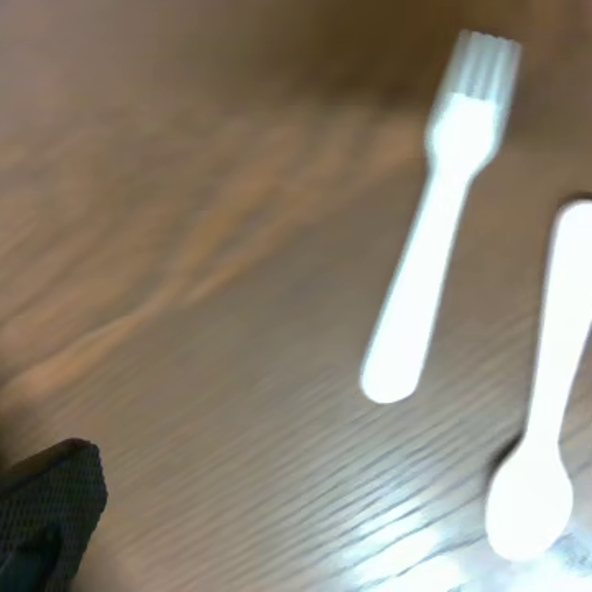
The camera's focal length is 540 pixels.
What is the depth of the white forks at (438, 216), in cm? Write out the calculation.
Physical size ≈ 16.9 cm
Edges: (384, 403), (492, 37)
Apparent size = √((492 - 384)² + (403 - 37)²) = 382 px
Distance from the camera = focal length × physical size / apparent size = 540 × 16.9 / 382 = 23.9 cm
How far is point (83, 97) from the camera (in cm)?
26.9
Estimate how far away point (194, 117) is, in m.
0.258
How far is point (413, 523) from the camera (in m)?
0.251
